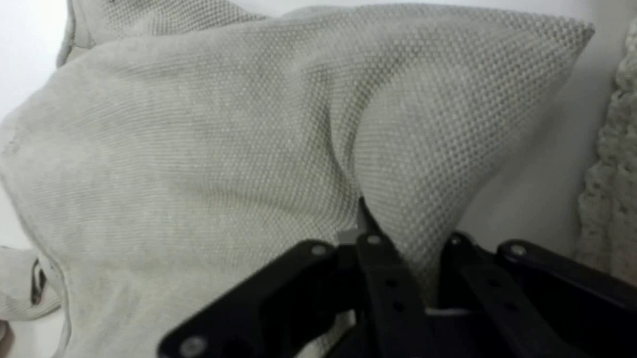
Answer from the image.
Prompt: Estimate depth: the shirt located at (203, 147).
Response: 0.187m.

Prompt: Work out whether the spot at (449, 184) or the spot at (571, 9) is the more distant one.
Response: The spot at (571, 9).

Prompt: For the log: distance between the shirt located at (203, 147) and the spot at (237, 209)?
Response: 0.034m.

